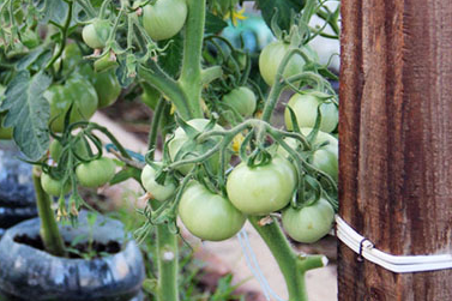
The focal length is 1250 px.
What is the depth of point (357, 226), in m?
1.108
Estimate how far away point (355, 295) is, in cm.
113.1
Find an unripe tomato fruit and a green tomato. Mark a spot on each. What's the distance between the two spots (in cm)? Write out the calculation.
Unripe tomato fruit: pixel (209, 214), depth ≈ 108.4 cm
Green tomato: pixel (261, 186), depth ≈ 105.0 cm
Difference across the image ≈ 5.0 cm
Depth difference = 108.4 - 105.0 = 3.4 cm
Total distance = sqrt(difference across the image^2 + depth difference^2) = sqrt(5.0^2 + 3.4^2) = 6.0 cm
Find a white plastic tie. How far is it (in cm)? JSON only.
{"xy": [413, 260], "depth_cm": 106.5}
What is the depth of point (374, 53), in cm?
106.2
